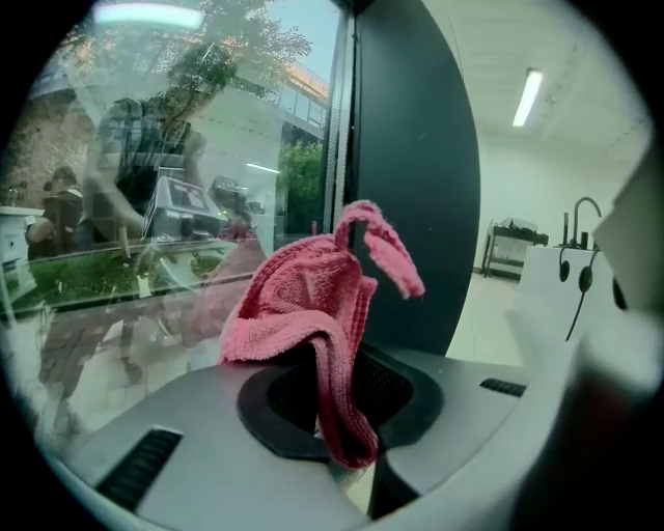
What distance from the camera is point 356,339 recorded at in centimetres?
8.1

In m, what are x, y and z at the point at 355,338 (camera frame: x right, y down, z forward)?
(0.012, 0.042, 0.081)

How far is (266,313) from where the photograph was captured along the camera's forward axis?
0.266ft

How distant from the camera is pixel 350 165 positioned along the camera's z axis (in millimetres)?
118

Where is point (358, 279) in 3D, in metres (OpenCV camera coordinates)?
(0.013, 0.009, 0.083)

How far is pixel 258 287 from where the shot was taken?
0.275 ft

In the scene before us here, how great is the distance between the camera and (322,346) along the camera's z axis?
0.074 m

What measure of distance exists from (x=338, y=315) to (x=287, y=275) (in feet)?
0.119

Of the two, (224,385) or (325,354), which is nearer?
(224,385)

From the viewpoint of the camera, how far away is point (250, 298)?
82 millimetres

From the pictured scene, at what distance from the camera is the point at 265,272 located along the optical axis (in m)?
0.084

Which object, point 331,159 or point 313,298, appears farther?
point 331,159

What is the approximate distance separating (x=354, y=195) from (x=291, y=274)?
0.268 feet

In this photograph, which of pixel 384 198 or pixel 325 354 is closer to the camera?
pixel 325 354

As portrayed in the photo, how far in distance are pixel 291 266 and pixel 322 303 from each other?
0.027 metres

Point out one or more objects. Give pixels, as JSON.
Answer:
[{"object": "ceiling strip light", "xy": [528, 98]}]

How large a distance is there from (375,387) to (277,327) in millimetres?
60

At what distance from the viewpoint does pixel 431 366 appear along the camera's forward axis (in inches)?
2.11
